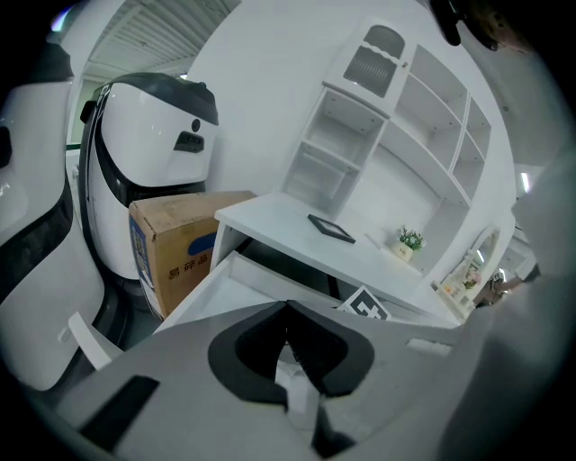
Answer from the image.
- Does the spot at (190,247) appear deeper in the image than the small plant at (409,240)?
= Nope
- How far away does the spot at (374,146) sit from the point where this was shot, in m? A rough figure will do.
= 0.44
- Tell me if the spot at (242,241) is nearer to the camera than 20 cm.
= Nope
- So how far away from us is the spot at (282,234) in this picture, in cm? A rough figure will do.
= 27
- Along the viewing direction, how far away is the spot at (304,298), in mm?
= 340
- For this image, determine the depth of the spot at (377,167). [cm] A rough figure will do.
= 66
